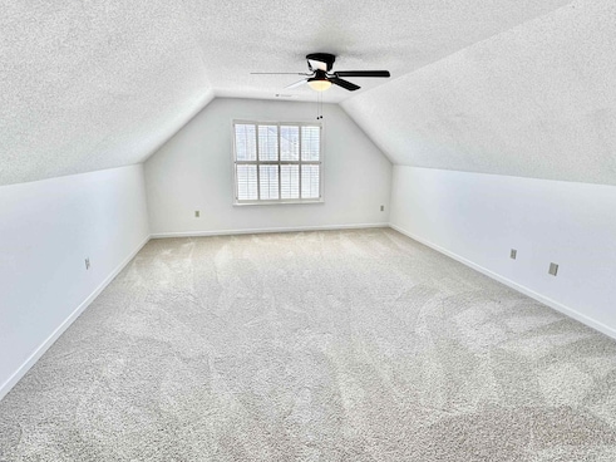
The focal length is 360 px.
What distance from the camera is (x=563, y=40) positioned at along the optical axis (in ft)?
6.26

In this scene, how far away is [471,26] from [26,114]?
245 cm

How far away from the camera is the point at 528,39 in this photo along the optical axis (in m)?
2.06

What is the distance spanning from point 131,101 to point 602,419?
3.59 m

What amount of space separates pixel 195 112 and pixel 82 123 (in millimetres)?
2888

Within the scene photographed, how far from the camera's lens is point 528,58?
2.19m

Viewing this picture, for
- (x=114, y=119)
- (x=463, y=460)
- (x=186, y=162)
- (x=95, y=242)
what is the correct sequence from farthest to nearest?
1. (x=186, y=162)
2. (x=95, y=242)
3. (x=114, y=119)
4. (x=463, y=460)

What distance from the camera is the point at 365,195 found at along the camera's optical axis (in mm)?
6265

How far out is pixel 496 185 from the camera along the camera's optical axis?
3970mm

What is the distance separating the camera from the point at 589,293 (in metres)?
2.94

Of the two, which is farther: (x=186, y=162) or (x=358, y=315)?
(x=186, y=162)

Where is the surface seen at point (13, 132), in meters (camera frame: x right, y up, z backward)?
(-1.45, 0.49, -1.80)

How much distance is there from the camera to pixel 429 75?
311 cm

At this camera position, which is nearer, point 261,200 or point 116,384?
point 116,384

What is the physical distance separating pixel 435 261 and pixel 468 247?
434mm

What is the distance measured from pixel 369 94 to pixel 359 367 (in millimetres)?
3248

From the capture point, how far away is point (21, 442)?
1864mm

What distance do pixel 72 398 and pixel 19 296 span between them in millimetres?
766

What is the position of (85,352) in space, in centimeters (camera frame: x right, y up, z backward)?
(-159, -87, -265)

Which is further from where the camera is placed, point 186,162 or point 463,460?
point 186,162

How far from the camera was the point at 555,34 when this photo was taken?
1.91 m

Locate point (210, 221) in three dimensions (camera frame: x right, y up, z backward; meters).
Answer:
(-1.57, 0.16, -5.84)

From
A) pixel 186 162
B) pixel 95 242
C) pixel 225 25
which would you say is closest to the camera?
pixel 225 25
